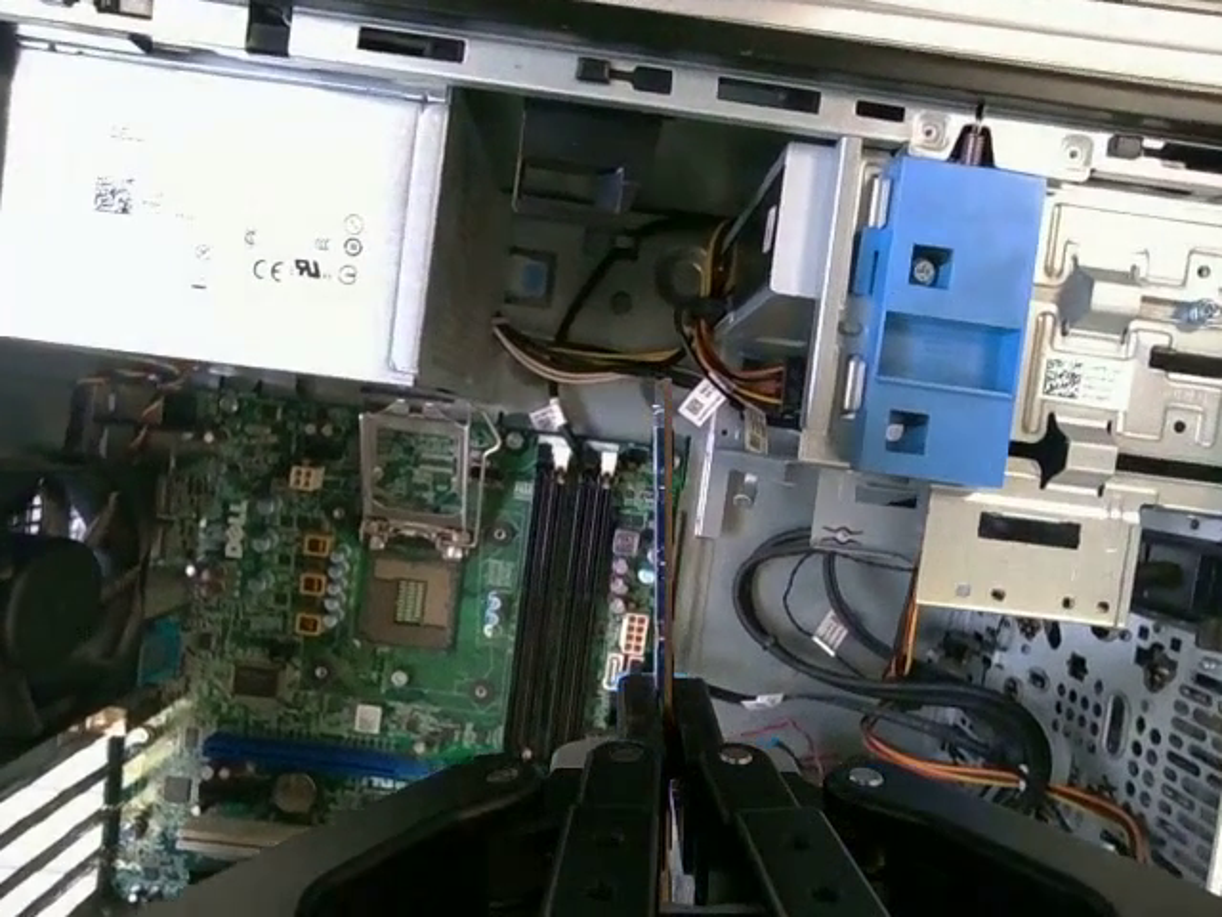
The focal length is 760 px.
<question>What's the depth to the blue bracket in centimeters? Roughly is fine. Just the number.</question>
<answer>19</answer>
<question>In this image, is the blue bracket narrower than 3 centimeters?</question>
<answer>No</answer>
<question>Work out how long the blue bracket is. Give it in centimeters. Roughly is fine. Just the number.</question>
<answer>8</answer>
